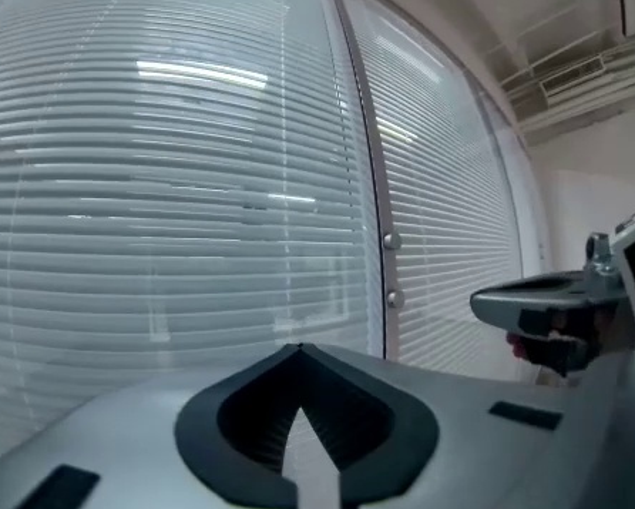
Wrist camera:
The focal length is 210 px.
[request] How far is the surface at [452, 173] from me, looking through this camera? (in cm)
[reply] 54.6 centimetres.
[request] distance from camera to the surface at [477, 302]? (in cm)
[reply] About 17.2 centimetres from the camera.
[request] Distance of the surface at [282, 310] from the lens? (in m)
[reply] It's roughly 0.270 metres from the lens.
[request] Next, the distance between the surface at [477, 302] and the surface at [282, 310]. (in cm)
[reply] Roughly 21.6 centimetres in a straight line.
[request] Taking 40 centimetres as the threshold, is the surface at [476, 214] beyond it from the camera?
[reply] Yes
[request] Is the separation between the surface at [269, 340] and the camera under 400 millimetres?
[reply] Yes
